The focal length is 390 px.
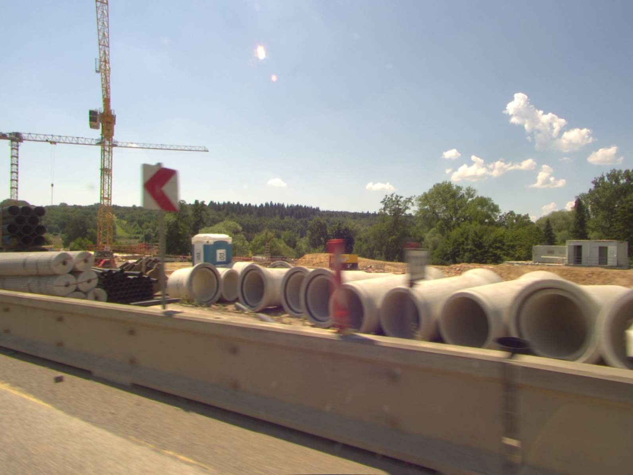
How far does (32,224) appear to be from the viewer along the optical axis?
45.3 ft

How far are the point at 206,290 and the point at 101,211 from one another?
77.0 m

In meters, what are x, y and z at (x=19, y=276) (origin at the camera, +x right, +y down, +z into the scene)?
(-6.73, 0.85, 9.05)

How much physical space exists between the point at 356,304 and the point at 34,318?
5.71 metres

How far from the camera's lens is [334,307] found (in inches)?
320

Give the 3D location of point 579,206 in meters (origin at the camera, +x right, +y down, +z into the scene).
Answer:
(54.06, -6.10, 77.87)

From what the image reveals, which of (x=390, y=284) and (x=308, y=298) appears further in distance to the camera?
(x=308, y=298)

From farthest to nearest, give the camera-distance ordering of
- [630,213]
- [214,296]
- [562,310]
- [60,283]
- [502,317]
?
1. [630,213]
2. [214,296]
3. [60,283]
4. [562,310]
5. [502,317]

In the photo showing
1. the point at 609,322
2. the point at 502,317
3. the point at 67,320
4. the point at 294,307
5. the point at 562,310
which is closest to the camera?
the point at 609,322

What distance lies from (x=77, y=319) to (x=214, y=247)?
386 inches

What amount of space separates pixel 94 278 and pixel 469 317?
325 inches

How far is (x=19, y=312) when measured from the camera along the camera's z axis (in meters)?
5.68

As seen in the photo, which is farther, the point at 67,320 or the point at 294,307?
the point at 294,307

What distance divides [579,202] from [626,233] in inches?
489

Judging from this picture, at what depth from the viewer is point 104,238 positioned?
256ft

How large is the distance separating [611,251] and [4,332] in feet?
168

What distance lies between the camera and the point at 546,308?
630cm

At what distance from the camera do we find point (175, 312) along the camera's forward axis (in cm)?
862

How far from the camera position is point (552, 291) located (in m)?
5.66

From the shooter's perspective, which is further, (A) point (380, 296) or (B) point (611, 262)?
(B) point (611, 262)

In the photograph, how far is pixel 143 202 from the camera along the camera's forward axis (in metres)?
4.45

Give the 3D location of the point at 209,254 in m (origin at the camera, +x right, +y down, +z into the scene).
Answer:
(-3.94, 0.61, 14.50)

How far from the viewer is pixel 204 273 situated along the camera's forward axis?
13036 mm
